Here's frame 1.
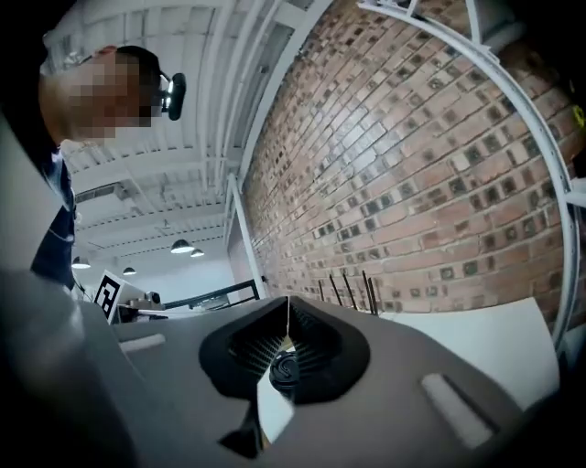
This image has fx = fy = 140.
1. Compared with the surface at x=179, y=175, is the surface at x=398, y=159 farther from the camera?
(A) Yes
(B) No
(B)
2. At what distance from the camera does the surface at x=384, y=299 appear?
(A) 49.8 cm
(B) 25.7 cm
(A)
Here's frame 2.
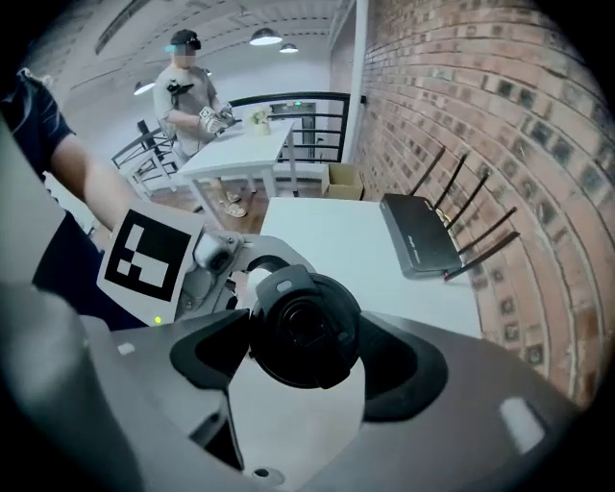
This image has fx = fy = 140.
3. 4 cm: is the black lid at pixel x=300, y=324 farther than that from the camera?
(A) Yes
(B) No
(A)
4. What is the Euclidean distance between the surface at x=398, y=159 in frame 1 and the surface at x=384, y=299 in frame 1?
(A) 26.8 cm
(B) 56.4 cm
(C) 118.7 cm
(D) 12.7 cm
(B)
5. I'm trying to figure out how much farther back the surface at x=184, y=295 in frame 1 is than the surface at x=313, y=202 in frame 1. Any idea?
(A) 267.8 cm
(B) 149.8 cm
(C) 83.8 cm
(A)
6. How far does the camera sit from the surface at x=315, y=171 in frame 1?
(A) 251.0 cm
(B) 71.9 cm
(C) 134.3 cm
(B)
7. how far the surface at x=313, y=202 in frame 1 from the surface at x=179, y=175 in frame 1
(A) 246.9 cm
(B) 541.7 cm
(A)
